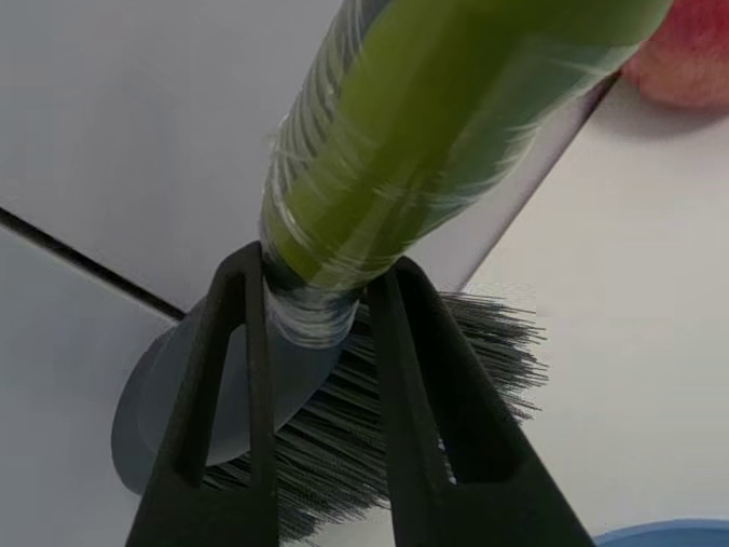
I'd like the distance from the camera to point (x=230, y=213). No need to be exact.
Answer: 22cm
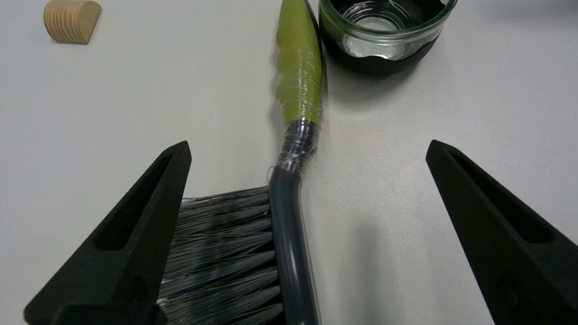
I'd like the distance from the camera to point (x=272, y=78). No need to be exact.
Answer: 22cm
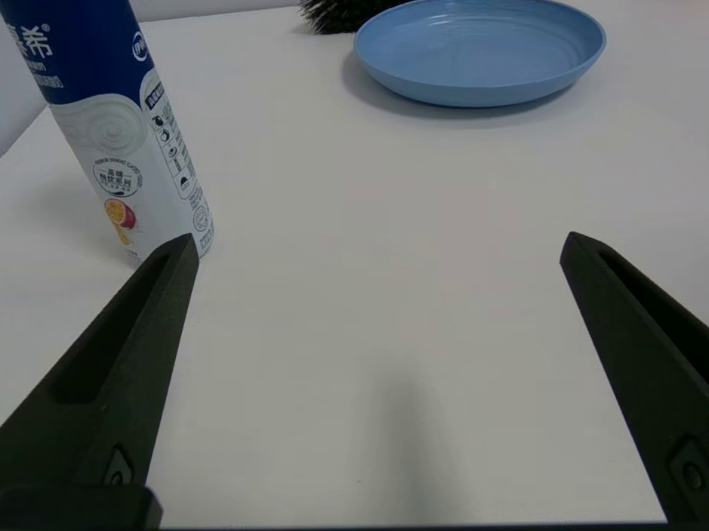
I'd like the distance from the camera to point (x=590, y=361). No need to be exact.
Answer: 20cm
